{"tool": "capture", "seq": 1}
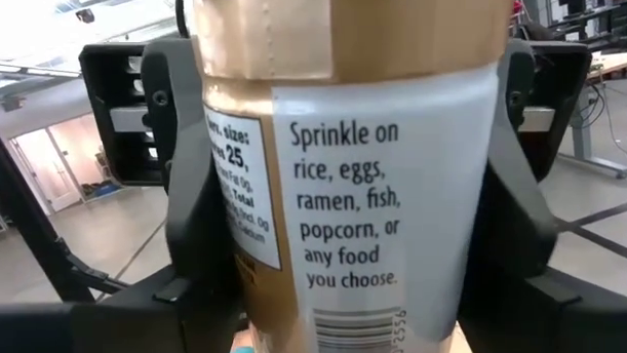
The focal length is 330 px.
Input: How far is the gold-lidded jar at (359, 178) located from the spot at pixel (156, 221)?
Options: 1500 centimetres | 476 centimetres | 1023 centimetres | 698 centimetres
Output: 476 centimetres
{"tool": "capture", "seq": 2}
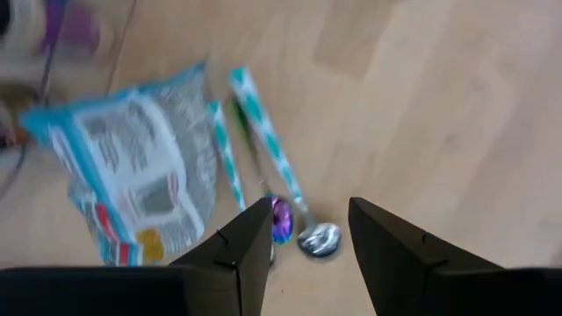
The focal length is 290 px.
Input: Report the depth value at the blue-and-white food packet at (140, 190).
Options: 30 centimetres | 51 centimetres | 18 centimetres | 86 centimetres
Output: 18 centimetres
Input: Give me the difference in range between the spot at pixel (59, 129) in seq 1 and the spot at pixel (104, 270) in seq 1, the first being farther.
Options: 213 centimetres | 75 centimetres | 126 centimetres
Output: 126 centimetres
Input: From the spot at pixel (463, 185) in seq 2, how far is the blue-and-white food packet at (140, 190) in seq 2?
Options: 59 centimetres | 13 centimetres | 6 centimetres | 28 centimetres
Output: 28 centimetres
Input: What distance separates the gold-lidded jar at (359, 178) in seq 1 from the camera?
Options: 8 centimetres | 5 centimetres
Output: 5 centimetres
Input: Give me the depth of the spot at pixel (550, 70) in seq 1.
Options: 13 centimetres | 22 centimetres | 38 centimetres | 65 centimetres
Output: 13 centimetres
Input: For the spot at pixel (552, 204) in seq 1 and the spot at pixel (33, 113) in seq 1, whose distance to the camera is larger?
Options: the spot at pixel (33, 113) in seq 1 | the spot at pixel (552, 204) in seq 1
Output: the spot at pixel (33, 113) in seq 1
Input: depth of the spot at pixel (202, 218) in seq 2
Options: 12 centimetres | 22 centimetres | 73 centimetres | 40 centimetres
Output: 22 centimetres
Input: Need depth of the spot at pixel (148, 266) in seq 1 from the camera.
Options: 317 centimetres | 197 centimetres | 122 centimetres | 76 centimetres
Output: 317 centimetres
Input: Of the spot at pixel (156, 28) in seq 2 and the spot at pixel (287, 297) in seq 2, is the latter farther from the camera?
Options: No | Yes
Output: Yes
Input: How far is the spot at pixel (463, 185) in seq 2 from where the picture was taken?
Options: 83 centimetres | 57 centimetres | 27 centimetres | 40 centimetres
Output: 27 centimetres
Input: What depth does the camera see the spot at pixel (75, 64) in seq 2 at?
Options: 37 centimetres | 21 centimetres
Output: 21 centimetres
